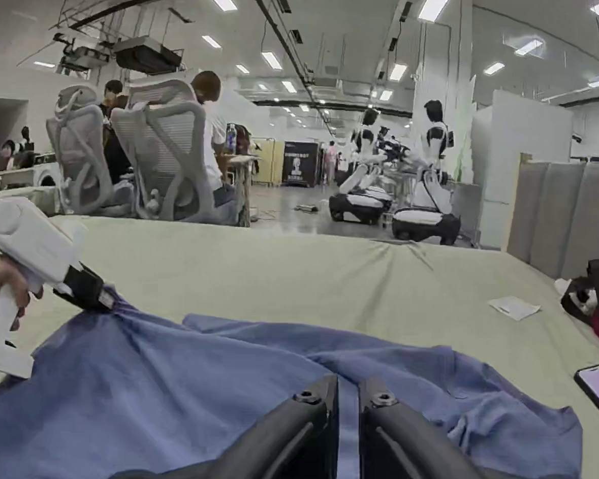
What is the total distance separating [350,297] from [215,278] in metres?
0.26

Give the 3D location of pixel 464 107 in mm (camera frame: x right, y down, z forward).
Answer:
(2150, -1833, 3218)

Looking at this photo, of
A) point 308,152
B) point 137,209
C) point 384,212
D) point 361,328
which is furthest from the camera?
point 308,152

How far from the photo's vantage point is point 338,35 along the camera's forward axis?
235.41 inches

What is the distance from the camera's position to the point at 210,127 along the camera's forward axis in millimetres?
1455

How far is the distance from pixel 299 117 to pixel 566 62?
23.084ft

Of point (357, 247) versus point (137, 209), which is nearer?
point (357, 247)

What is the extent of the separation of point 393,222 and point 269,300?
2.63 metres

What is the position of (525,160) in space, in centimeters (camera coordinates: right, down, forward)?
(76.4, -29.1, 76.7)

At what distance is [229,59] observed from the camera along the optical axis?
6594 millimetres

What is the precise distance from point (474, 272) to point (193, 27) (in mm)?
7736

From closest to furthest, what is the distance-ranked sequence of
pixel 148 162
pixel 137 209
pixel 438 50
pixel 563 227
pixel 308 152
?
pixel 563 227 → pixel 148 162 → pixel 137 209 → pixel 438 50 → pixel 308 152

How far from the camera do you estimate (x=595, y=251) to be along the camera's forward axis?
0.43m

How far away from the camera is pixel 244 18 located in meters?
5.31

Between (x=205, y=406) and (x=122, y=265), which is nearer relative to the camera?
(x=205, y=406)

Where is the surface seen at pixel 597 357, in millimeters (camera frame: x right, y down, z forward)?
(452, 184, 253)

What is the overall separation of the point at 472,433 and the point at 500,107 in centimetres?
319.0

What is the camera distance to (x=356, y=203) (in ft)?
11.90

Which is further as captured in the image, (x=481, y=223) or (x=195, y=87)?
(x=481, y=223)

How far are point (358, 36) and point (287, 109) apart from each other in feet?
8.45

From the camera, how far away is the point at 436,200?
2740 millimetres

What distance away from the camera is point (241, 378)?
266 millimetres

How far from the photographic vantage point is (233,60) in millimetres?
6632
